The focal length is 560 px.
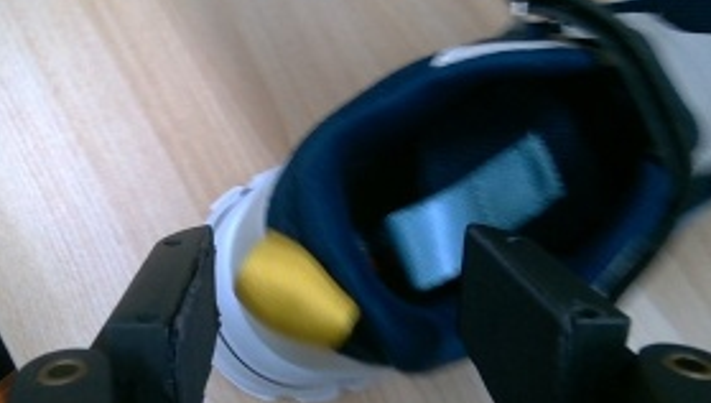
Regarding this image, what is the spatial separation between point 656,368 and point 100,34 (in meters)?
0.211

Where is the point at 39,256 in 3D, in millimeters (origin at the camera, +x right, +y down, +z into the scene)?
(-114, 20, 187)

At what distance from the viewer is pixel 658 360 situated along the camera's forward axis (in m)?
0.070

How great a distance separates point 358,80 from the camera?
0.730 feet

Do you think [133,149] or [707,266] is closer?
[133,149]

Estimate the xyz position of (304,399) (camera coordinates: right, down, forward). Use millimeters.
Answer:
(-18, 70, 192)

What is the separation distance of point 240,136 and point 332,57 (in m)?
0.049

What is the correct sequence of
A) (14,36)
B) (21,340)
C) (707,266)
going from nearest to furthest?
(21,340), (14,36), (707,266)

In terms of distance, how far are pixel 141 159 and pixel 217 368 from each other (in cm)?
8.2

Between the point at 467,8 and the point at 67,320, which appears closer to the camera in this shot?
the point at 67,320

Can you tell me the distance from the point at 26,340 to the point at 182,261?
0.136 meters

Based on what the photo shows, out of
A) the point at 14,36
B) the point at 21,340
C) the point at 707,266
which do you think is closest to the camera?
the point at 21,340

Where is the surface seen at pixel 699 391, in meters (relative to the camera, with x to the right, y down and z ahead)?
(0.038, 0.021, 0.065)

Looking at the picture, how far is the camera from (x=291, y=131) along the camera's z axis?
0.213m

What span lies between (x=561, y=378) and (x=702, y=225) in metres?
0.196

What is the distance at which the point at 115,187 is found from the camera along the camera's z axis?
0.197 metres

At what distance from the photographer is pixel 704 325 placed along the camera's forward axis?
0.740 ft

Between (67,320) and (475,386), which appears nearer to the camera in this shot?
(67,320)

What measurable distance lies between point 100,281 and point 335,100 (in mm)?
111

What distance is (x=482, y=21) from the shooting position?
0.237 m

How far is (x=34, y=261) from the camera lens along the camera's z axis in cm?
18.7

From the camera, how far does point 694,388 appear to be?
65mm

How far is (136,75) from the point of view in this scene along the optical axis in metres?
0.207
